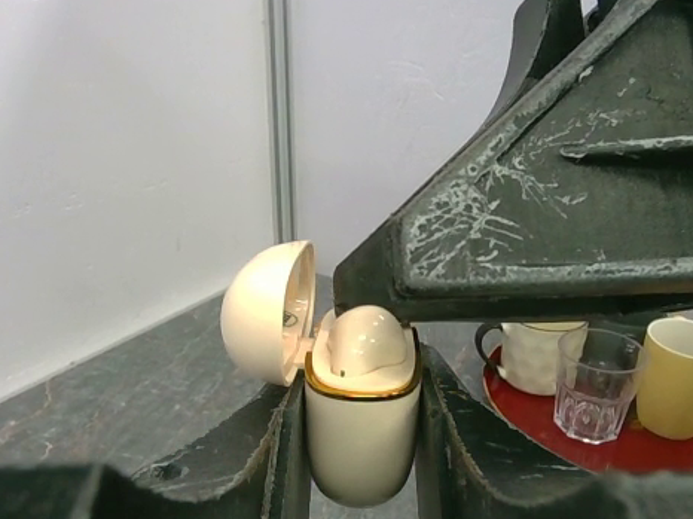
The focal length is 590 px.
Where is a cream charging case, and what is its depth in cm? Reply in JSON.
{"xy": [360, 365], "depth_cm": 10.7}
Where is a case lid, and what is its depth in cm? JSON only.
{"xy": [268, 301], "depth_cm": 10.2}
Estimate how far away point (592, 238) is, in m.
0.10
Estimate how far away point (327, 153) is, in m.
0.91
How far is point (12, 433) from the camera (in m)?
0.57
